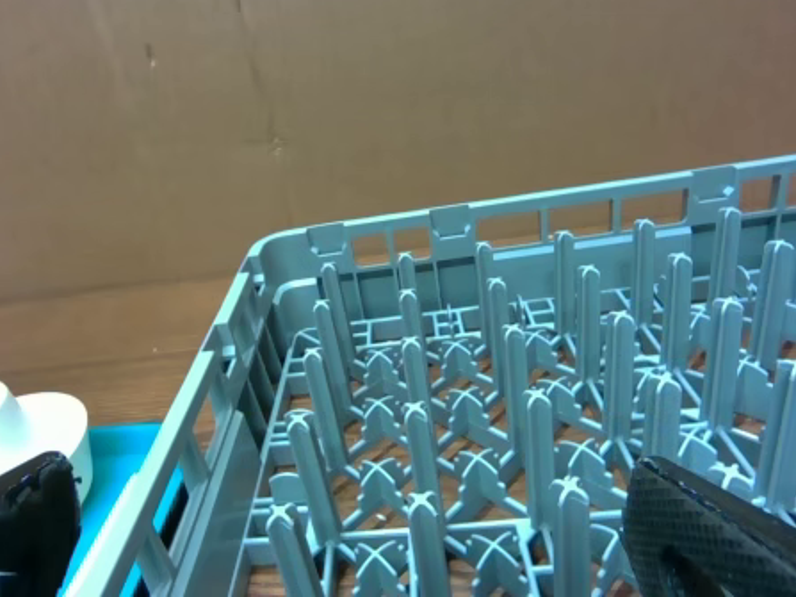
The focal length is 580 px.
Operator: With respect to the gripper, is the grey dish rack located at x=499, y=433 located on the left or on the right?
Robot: right
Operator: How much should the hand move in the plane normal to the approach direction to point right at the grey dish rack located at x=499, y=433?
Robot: right by 3.5 inches; down by 6.2 inches
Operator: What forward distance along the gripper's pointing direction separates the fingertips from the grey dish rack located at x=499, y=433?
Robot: 8.0 inches
